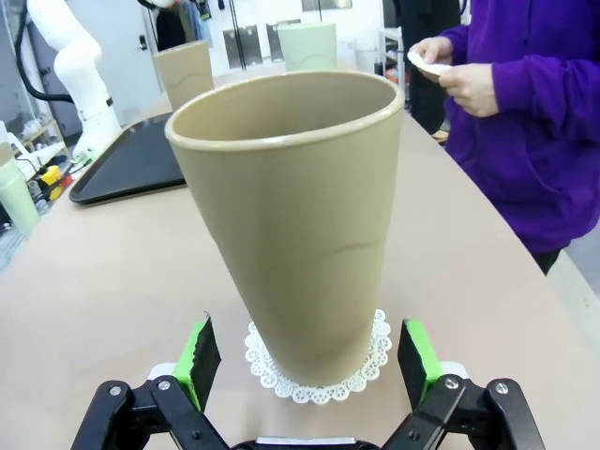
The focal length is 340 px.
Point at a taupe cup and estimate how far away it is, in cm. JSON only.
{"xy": [288, 157], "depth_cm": 8.5}
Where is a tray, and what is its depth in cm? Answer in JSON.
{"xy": [138, 164], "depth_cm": 49.6}
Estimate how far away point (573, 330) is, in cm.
18.5
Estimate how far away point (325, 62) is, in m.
0.445
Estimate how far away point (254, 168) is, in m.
0.088
